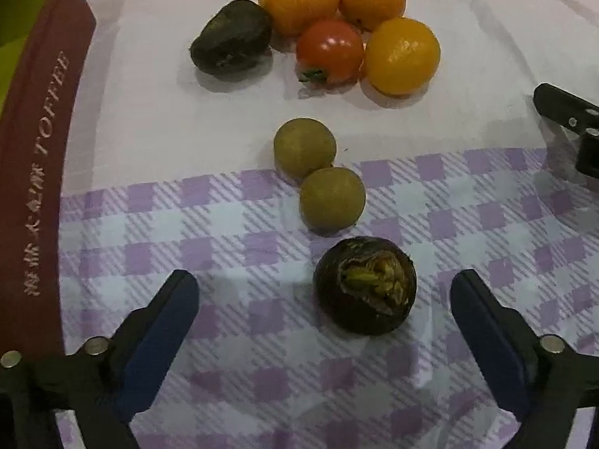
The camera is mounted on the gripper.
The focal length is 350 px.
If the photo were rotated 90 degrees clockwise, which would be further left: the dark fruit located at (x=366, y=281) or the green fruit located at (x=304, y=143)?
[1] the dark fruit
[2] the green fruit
1
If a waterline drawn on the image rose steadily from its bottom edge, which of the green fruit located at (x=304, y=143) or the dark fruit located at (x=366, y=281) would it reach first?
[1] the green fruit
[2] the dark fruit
2
